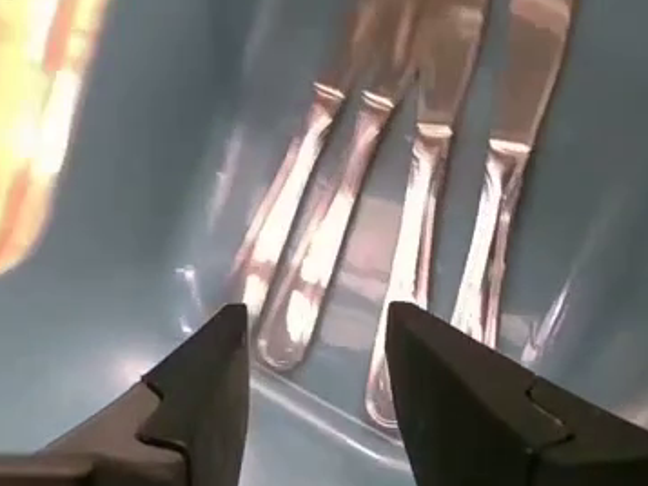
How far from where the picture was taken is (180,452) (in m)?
0.057

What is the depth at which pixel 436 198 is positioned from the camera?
21.7cm

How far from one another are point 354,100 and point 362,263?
0.062 meters

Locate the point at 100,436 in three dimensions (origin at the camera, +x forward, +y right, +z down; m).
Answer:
(0.059, -0.023, 0.020)

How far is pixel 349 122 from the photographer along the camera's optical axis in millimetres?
225

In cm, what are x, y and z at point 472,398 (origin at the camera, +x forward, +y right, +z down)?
(7.3, 1.8, 1.9)

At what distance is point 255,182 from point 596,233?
126mm

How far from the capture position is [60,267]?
0.199 meters

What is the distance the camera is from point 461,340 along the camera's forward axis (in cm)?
9.0

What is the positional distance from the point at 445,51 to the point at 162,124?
0.347ft

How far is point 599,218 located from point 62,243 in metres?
0.180

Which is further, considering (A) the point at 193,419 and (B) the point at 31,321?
(B) the point at 31,321

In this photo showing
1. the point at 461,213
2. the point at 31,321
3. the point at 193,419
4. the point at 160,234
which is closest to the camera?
the point at 193,419

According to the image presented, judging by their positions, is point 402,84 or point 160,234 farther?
point 160,234

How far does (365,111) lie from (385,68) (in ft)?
0.057

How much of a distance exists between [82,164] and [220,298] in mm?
84

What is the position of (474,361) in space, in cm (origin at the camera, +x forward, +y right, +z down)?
(8.2, 2.0, 1.6)

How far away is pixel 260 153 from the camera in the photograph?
23.8 cm

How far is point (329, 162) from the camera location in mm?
229

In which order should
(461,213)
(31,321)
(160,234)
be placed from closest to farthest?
(31,321), (461,213), (160,234)

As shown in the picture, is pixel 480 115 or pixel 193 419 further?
pixel 480 115

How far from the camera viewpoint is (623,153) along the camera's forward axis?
7.72 inches

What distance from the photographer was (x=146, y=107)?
0.667ft
